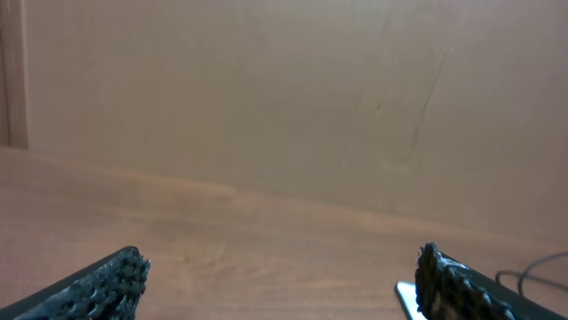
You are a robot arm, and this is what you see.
[request] Am I, at my fingertips, closer than 0.2 metres to the phone at 405,288?
[reply] no
